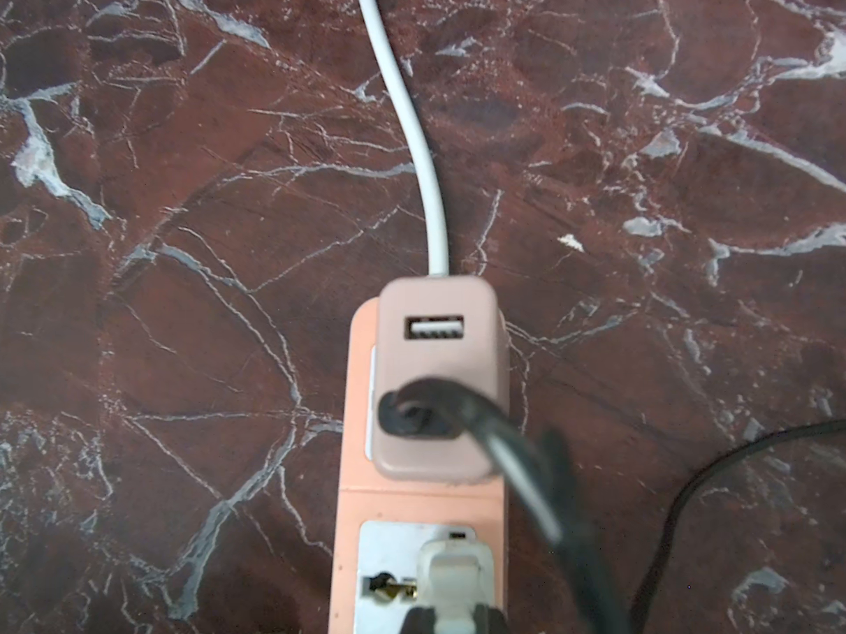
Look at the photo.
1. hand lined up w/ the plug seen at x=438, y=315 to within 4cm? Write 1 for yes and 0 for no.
0
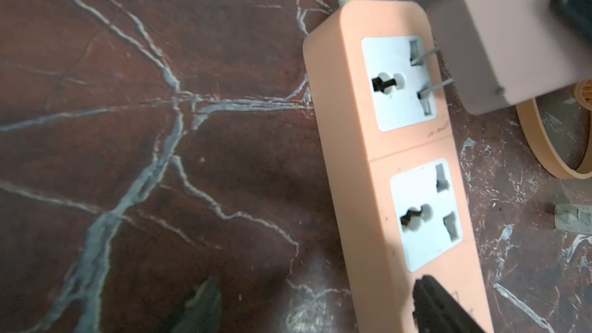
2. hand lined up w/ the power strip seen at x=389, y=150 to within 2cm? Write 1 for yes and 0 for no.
0
